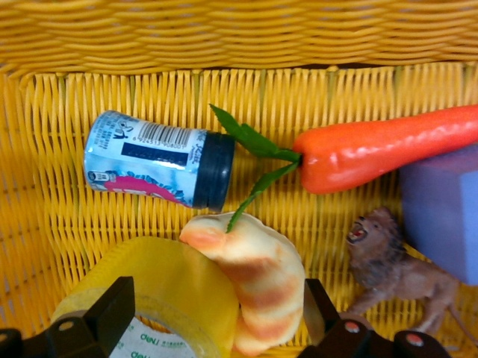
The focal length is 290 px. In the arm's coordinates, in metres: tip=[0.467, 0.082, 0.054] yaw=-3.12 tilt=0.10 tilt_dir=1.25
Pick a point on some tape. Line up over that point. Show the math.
Tape: pixel (183, 292)
Where the gripper would land: (224, 265)
Gap right in the picture ≈ -0.021 m
Gap up in the picture ≈ -0.004 m
Picture right, in the arm's axes = (cos(yaw), sin(yaw)) = (cos(-3.12), sin(-3.12)) = (-1.000, -0.022)
Picture up, in the arm's axes = (-sin(yaw), cos(yaw)) = (0.022, -1.000)
Move = gap right · picture right + gap up · picture up = -0.021 · (-1.000, -0.022) + (-0.004) · (0.022, -1.000) = (0.021, 0.004) m
Goal = tip + move = (0.467, 0.082) + (0.021, 0.004) = (0.488, 0.086) m
Distance to move = √(0.021² + 0.004²) = 0.021 m
Lined up already (within 0.02 m)? 0.021 ≥ 0.02, so no
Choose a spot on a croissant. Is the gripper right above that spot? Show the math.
Croissant: pixel (261, 262)
Where the gripper would land: (224, 265)
Gap right in the picture ≈ 0.024 m
Gap up in the picture ≈ 0.003 m
Picture right, in the arm's axes = (cos(yaw), sin(yaw)) = (cos(-3.12), sin(-3.12)) = (-1.000, -0.022)
Picture up, in the arm's axes = (-sin(yaw), cos(yaw)) = (0.022, -1.000)
Move = gap right · picture right + gap up · picture up = 0.024 · (-1.000, -0.022) + 0.003 · (0.022, -1.000) = (-0.024, -0.004) m
Goal = tip + move = (0.467, 0.082) + (-0.024, -0.004) = (0.443, 0.078) m
Distance to move = √((-0.024)² + (-0.004)²) = 0.024 m
Lined up (within 0.02 m)? 0.024 ≥ 0.02, so no
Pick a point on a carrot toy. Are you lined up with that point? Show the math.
Carrot toy: pixel (337, 156)
Where the gripper would land: (224, 265)
Gap right in the picture ≈ 0.068 m
Gap up in the picture ≈ 0.071 m
Picture right, in the arm's axes = (cos(yaw), sin(yaw)) = (cos(-3.12), sin(-3.12)) = (-1.000, -0.022)
Picture up, in the arm's axes = (-sin(yaw), cos(yaw)) = (0.022, -1.000)
Move = gap right · picture right + gap up · picture up = 0.068 · (-1.000, -0.022) + 0.071 · (0.022, -1.000) = (-0.066, -0.072) m
Goal = tip + move = (0.467, 0.082) + (-0.066, -0.072) = (0.401, 0.010) m
Distance to move = √((-0.066)² + (-0.072)²) = 0.098 m
Lined up (within 0.02 m)? 0.098 ≥ 0.02, so no
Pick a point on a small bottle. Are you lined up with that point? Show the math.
Small bottle: pixel (181, 165)
Where the gripper would land: (224, 265)
Gap right in the picture ≈ -0.021 m
Gap up in the picture ≈ 0.068 m
Picture right, in the arm's axes = (cos(yaw), sin(yaw)) = (cos(-3.12), sin(-3.12)) = (-1.000, -0.022)
Picture up, in the arm's axes = (-sin(yaw), cos(yaw)) = (0.022, -1.000)
Move = gap right · picture right + gap up · picture up = -0.021 · (-1.000, -0.022) + 0.068 · (0.022, -1.000) = (0.022, -0.068) m
Goal = tip + move = (0.467, 0.082) + (0.022, -0.068) = (0.489, 0.014) m
Distance to move = √(0.022² + (-0.068)²) = 0.071 m
Lined up (within 0.02 m)? 0.071 ≥ 0.02, so no
